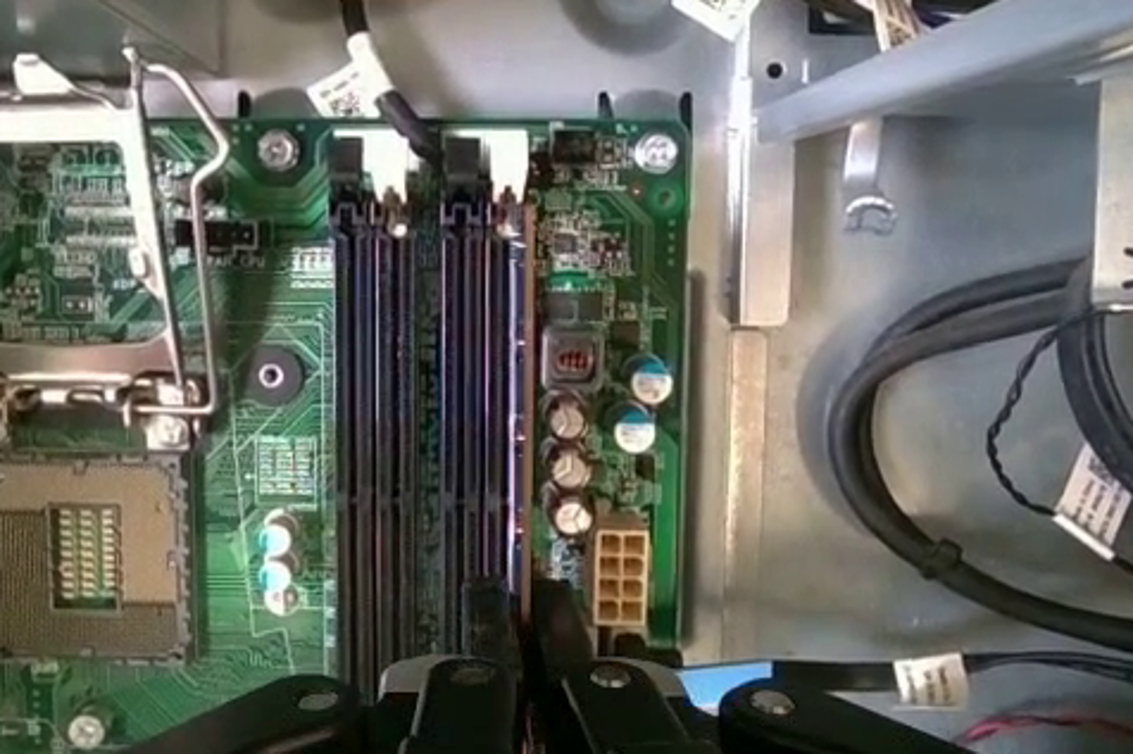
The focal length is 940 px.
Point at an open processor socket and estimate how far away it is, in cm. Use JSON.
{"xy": [86, 560], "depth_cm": 18.8}
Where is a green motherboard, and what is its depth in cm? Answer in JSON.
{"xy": [53, 736], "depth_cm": 19.2}
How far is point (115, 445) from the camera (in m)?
0.18
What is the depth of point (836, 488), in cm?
20.1
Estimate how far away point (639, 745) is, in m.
0.09
